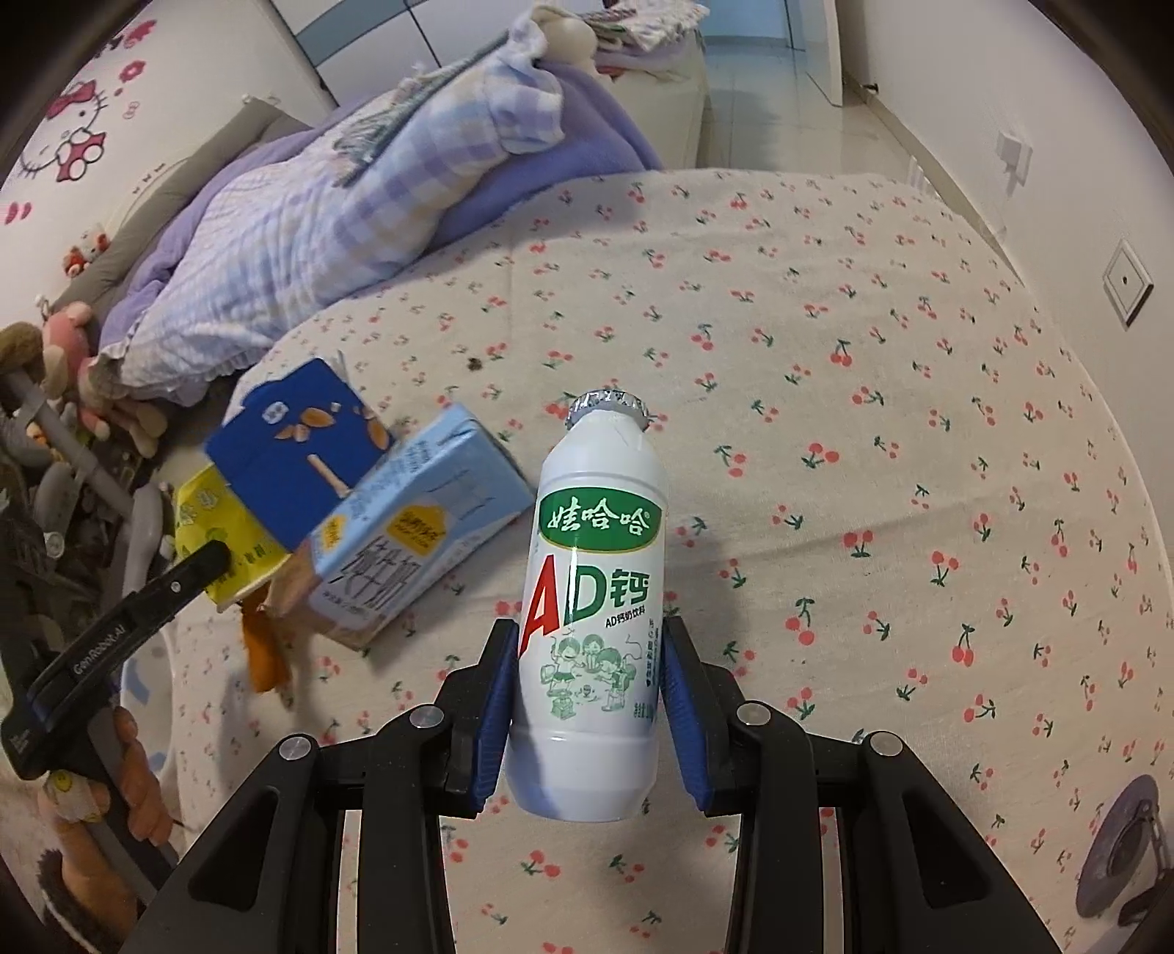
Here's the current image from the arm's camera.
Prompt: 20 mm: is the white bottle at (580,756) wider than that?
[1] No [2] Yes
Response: [2]

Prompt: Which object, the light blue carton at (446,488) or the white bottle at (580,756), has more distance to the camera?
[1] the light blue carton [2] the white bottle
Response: [1]

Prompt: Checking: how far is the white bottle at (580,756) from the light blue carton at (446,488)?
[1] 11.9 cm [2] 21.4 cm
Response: [1]

